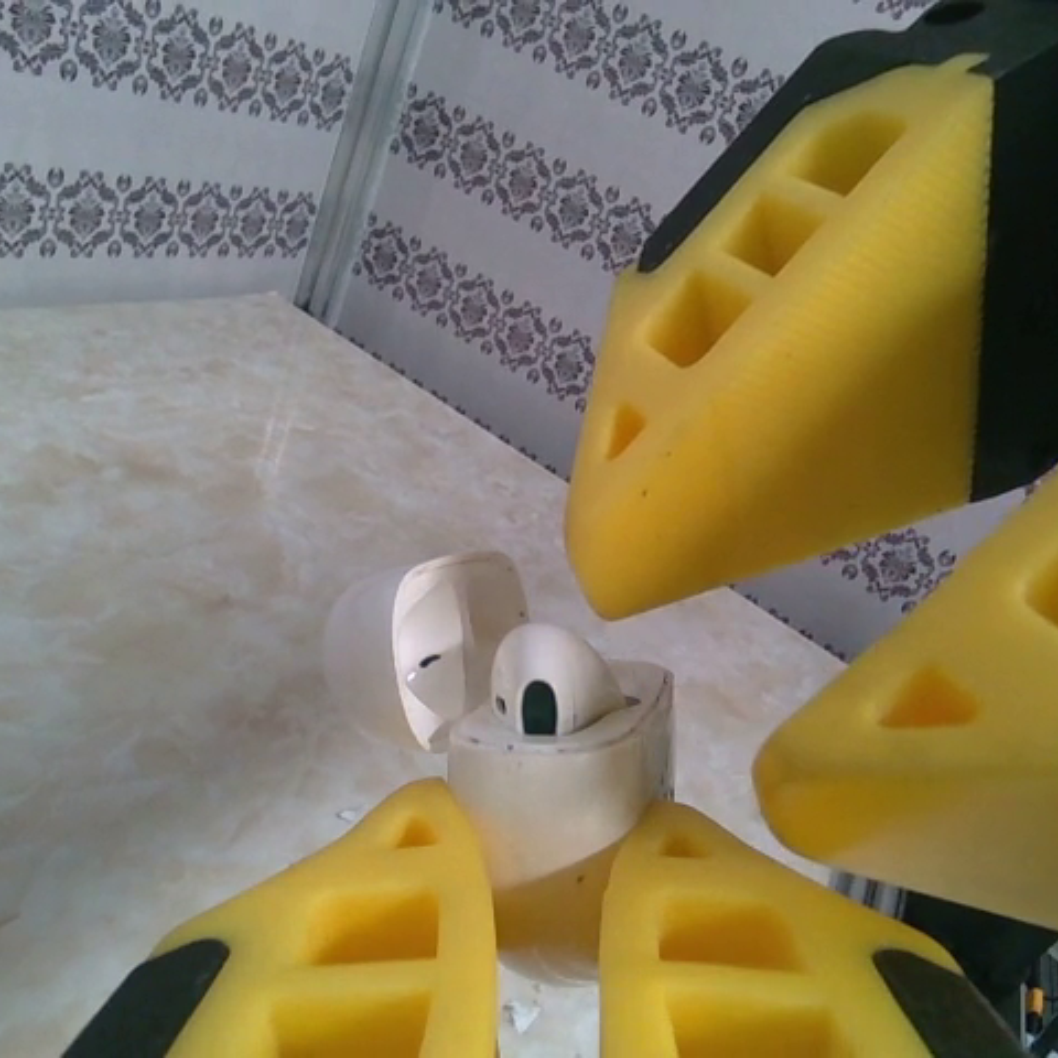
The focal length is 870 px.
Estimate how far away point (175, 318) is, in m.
0.760
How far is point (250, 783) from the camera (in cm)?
39.3
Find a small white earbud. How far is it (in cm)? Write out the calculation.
Pixel: (554, 684)
Opposite edges: (494, 709), (596, 652)
Span in pixels = √((596 - 494)² + (709 - 652)²) = 117 px
Physical span ≈ 1.2 cm
Depth = focal length · physical span / span in pixels = 870 · 1.2 / 117 = 8.9 cm
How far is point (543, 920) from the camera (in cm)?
8.3
